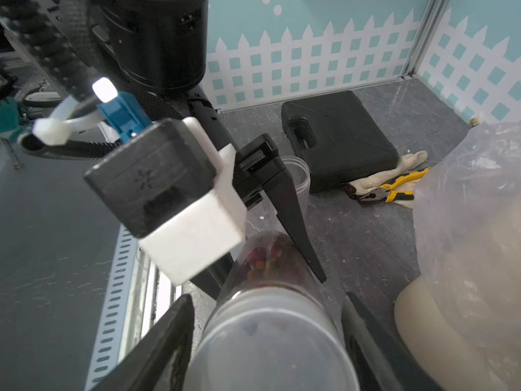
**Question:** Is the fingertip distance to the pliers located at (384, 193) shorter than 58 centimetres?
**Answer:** yes

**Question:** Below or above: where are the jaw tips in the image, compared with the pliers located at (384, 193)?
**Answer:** below

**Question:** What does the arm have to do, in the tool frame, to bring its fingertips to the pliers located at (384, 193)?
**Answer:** right by 22.4 centimetres; down by 12.5 centimetres; forward by 32.7 centimetres

